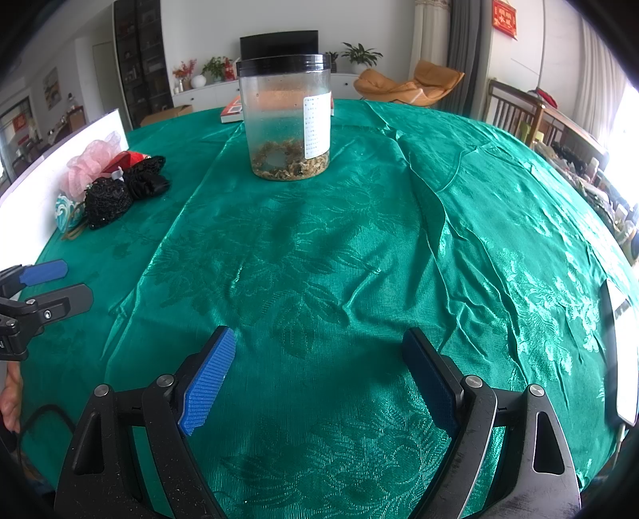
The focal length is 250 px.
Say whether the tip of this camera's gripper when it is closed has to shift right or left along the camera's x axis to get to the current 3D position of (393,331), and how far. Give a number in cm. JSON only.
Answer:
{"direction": "right", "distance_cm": 3.8}

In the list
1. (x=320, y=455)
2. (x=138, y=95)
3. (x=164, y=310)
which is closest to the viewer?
(x=320, y=455)

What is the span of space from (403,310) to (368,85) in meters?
2.096

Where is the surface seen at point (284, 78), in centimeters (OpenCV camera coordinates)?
(-2.4, -14.0, 14.7)

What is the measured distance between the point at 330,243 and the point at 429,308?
0.245 ft

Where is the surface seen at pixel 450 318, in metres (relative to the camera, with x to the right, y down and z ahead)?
(0.074, 0.030, 0.119)

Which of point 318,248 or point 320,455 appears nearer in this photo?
point 320,455

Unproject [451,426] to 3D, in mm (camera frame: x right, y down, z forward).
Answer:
(42, 50, 55)

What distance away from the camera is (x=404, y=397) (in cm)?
9.5

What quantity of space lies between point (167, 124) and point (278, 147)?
46.8cm

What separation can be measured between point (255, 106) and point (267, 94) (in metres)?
0.017

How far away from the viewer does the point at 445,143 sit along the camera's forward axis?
0.304m

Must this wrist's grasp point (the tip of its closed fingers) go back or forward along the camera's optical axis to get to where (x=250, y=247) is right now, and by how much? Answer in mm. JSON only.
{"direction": "forward", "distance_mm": 31}

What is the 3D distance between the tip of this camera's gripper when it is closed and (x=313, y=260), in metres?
0.044

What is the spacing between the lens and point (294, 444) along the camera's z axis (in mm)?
83

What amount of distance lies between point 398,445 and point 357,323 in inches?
2.55

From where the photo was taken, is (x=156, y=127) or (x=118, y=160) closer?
(x=118, y=160)

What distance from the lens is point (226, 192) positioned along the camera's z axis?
208mm

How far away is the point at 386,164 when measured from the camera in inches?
9.37

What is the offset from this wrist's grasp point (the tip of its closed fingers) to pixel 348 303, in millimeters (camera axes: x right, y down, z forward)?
(16, -16, 1)

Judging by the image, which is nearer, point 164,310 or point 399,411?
point 399,411

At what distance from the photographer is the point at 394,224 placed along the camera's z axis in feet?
0.565

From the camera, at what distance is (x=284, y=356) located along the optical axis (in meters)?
0.111

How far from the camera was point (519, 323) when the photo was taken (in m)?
0.112

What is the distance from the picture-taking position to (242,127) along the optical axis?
1.119 ft

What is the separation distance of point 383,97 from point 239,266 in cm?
187.5

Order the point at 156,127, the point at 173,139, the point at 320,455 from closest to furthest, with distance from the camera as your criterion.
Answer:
the point at 320,455 → the point at 173,139 → the point at 156,127
